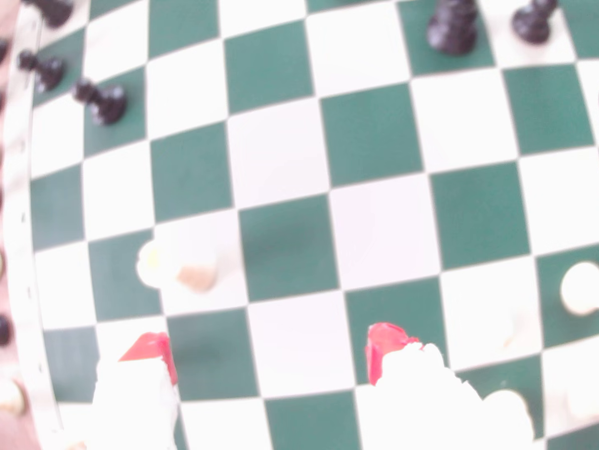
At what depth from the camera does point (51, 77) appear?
21.9 centimetres

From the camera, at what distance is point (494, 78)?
0.18 m

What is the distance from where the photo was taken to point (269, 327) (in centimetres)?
19.4

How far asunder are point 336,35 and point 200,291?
0.385ft

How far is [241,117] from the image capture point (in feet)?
0.67

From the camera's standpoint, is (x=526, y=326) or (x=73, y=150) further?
(x=73, y=150)

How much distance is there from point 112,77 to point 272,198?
0.327ft

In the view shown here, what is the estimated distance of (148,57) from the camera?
214 millimetres

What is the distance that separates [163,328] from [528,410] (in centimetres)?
15.1

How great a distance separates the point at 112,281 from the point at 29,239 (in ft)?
0.19

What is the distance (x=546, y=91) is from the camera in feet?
0.59

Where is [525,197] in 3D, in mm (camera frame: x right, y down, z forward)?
(85, -11, 179)

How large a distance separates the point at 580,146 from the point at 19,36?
0.29 meters

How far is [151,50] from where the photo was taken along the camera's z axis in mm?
214

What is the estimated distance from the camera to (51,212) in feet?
0.72

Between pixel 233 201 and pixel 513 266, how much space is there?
0.363 ft

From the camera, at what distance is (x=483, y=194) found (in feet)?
0.60

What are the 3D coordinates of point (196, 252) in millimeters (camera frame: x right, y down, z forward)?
(-41, 11, 202)

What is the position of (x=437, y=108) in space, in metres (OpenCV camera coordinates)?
(0.053, -0.045, 0.188)
